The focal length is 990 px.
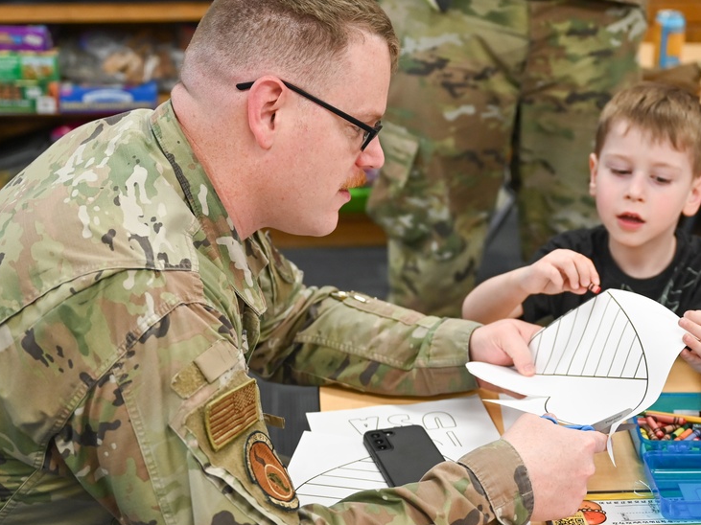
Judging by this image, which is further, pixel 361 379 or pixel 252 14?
pixel 361 379

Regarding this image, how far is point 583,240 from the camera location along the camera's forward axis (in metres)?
1.75

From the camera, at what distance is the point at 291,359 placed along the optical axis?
4.90ft

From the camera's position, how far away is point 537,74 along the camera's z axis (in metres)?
2.23

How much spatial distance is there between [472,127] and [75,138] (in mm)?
1233

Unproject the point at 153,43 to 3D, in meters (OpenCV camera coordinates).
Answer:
(-0.72, -0.80, 3.64)

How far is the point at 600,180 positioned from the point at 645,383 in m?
0.59

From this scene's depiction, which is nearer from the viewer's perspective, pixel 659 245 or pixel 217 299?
pixel 217 299

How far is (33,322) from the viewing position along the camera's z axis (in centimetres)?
94

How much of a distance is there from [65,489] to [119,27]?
292cm

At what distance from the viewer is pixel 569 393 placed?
1.25 m

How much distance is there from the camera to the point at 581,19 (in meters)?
2.18

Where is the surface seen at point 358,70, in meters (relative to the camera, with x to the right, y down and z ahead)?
(0.01, -0.22, 1.11)

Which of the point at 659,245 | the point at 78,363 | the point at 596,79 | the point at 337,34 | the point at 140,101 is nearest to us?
the point at 78,363

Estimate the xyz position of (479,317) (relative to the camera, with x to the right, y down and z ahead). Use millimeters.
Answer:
(219, 94, 1686)

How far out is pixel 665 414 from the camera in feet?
4.28

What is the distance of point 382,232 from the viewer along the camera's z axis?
3966 mm

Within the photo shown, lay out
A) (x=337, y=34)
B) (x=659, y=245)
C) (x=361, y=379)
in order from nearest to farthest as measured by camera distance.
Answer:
(x=337, y=34) → (x=361, y=379) → (x=659, y=245)

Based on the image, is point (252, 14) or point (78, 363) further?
point (252, 14)

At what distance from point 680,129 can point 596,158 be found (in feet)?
0.50

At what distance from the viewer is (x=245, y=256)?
1261 millimetres

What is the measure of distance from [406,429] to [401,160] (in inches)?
41.9

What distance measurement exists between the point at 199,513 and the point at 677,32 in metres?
2.72
